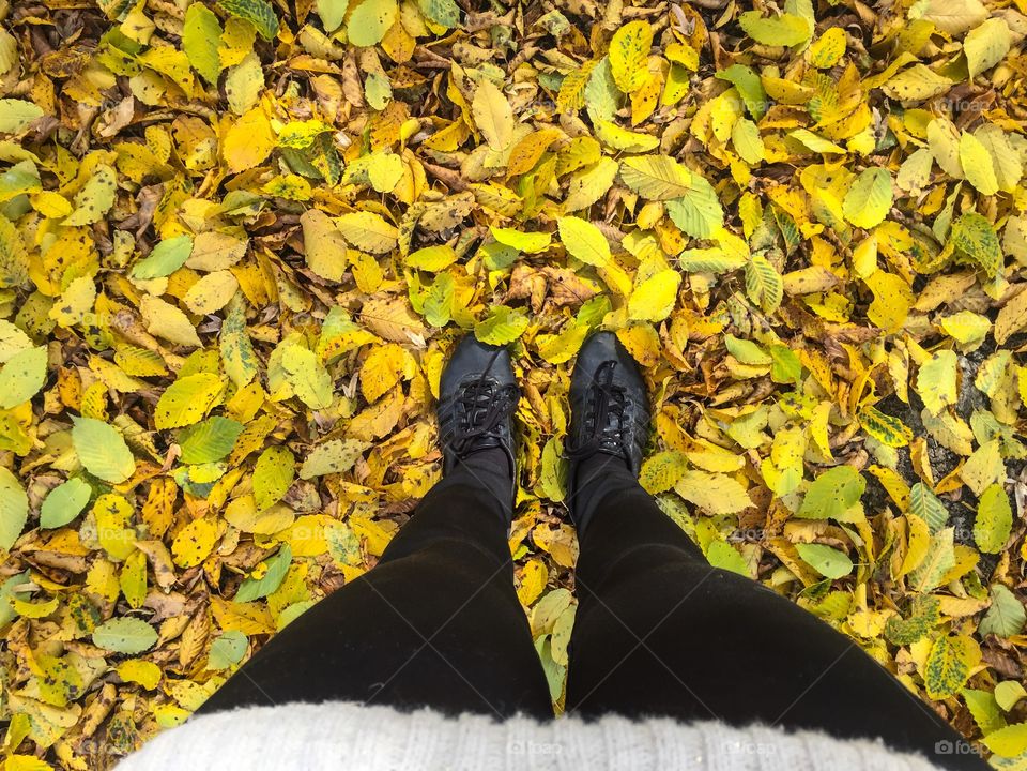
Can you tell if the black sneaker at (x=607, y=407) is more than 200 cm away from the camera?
no

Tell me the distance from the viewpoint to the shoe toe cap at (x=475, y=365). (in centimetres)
93.8 cm

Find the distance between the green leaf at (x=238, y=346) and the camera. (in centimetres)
91.4 cm

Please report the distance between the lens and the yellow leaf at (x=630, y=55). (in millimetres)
901 mm

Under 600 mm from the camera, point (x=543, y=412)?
no

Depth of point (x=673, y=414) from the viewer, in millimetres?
932 mm

